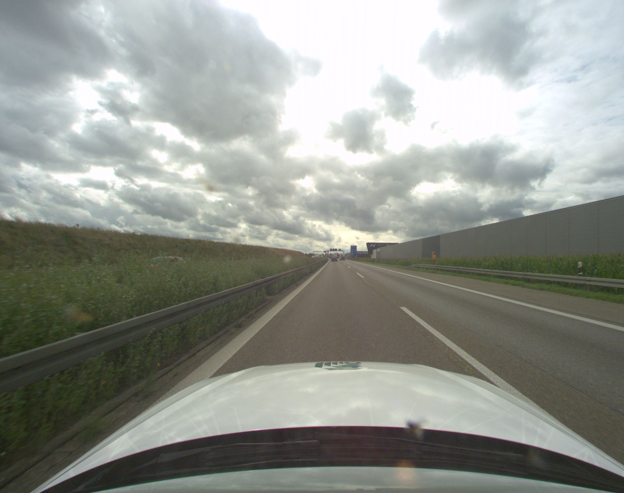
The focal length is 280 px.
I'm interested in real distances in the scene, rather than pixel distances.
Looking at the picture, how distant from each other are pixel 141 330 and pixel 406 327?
4.67 meters

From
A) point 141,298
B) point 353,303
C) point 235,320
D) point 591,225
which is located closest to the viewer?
point 141,298

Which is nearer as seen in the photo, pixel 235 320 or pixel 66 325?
pixel 66 325

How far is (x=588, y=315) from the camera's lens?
6374mm

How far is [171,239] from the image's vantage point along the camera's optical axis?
5024 centimetres

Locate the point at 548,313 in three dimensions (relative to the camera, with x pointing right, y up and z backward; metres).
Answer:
(6.11, -1.70, -6.77)

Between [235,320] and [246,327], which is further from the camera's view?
[235,320]

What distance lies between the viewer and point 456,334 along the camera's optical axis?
17.0 ft

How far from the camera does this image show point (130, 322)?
382 centimetres

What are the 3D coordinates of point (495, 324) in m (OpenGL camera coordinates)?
(4.02, -1.67, -5.85)

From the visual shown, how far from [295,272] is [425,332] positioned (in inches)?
467

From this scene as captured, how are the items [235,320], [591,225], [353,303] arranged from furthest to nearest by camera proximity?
[591,225] > [353,303] > [235,320]

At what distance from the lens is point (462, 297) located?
977 cm

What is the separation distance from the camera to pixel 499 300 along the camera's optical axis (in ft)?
29.5

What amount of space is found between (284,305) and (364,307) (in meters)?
2.53

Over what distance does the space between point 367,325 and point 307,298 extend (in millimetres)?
4424

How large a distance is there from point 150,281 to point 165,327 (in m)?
1.21

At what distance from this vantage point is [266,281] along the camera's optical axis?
10.8 meters

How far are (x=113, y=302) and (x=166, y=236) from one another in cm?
5041

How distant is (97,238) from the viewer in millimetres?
33609

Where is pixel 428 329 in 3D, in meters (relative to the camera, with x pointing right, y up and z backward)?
(2.36, -1.66, -5.51)

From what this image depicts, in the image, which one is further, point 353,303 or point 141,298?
point 353,303

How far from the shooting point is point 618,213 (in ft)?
171
